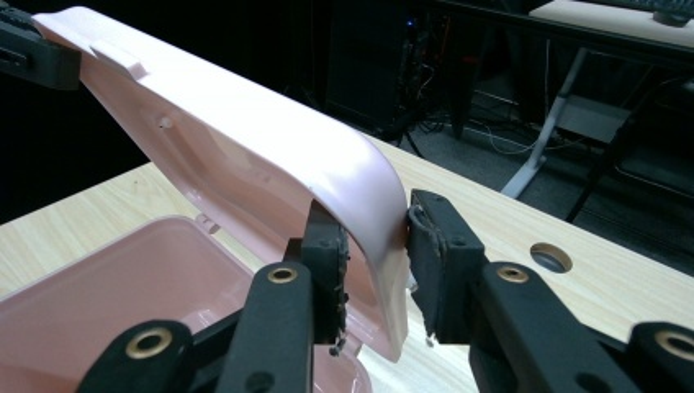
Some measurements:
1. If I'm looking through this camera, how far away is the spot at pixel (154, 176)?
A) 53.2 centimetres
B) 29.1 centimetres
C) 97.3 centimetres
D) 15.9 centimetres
A)
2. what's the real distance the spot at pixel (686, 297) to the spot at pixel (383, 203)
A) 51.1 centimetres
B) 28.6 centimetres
A)
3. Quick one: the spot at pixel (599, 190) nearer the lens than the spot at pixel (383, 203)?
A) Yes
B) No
B)
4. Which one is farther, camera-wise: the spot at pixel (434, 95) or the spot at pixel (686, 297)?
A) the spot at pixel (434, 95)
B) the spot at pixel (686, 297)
A)
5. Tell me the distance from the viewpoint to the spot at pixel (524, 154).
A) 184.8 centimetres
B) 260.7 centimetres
A)
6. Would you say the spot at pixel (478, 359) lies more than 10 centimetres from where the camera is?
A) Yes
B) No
B)
